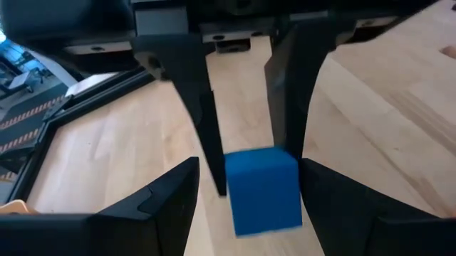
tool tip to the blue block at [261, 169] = 1.3 cm
